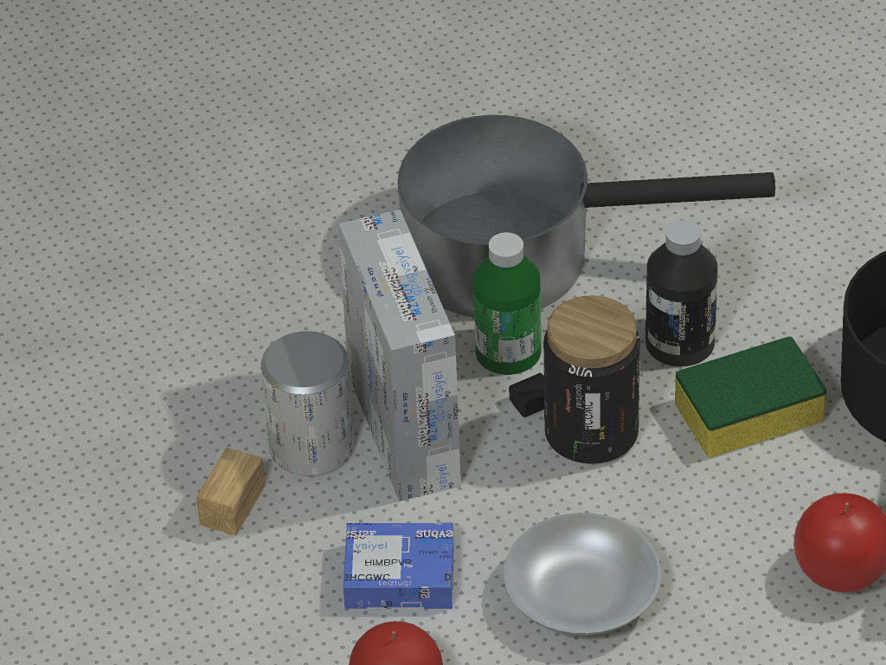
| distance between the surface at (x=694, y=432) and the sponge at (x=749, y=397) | 6 cm |
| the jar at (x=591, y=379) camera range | 293 cm |
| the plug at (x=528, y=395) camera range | 304 cm |
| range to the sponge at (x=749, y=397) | 300 cm |
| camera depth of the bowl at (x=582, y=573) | 292 cm |
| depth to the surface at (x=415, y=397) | 290 cm |
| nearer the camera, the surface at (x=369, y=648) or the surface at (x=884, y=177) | The surface at (x=369, y=648) |
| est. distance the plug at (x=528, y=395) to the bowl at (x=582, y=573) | 19 cm |
